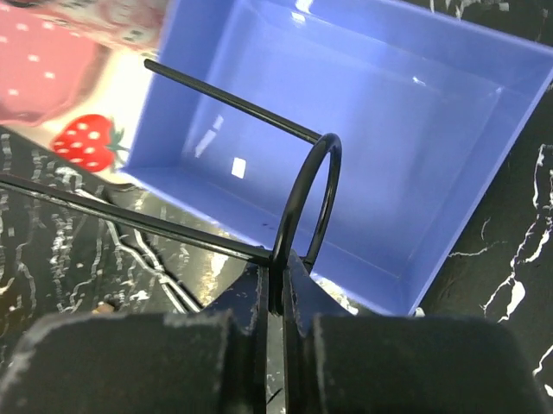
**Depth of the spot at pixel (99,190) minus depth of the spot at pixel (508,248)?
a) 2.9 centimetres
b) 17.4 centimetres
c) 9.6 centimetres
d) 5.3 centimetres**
c)

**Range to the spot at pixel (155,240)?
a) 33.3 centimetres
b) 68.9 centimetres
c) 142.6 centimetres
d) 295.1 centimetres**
a)

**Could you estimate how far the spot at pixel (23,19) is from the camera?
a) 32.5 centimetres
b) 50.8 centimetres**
a)

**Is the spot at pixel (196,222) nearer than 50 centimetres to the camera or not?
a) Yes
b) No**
a)

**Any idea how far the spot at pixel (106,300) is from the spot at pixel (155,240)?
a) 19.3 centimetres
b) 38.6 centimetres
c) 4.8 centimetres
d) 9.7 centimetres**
d)

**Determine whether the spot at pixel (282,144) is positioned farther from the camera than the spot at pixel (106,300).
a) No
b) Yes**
a)

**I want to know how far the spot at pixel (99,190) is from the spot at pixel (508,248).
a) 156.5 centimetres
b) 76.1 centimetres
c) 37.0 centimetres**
c)

